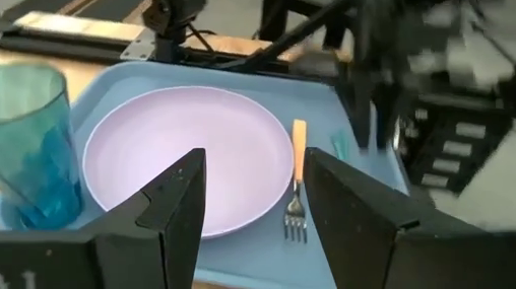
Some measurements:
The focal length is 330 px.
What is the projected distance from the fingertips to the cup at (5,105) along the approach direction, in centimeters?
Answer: Approx. 18 centimeters.
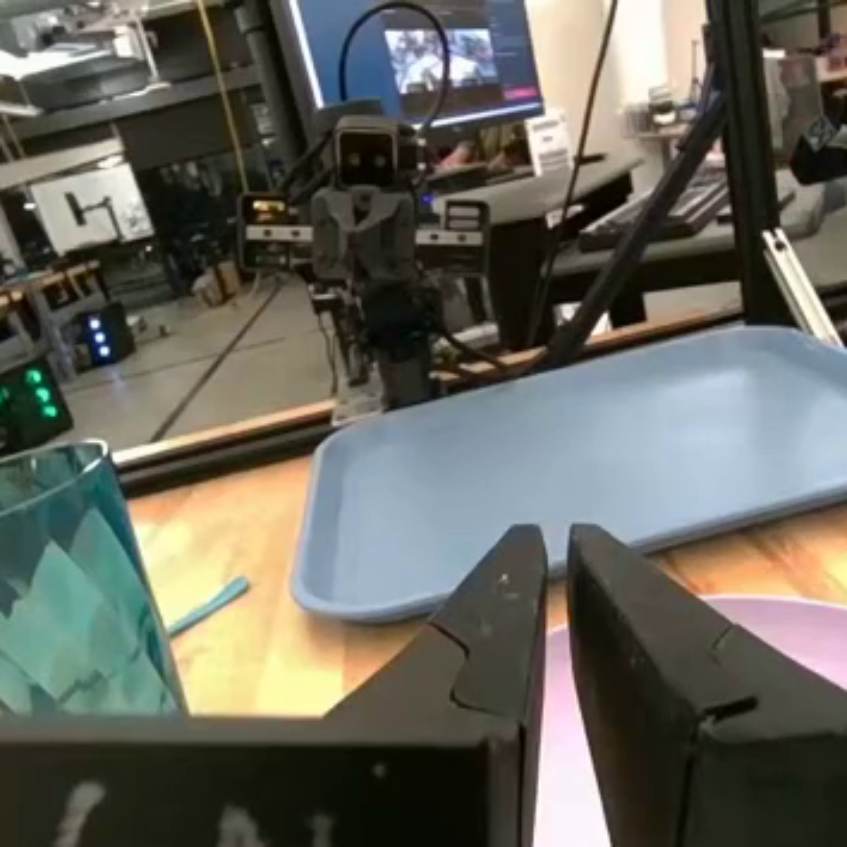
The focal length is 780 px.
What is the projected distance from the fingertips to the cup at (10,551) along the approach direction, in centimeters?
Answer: Approx. 16 centimeters.
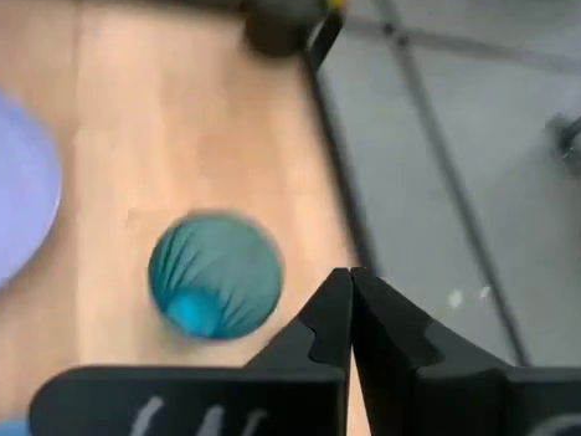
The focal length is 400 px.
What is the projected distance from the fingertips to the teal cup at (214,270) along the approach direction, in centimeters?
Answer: Approx. 14 centimeters.
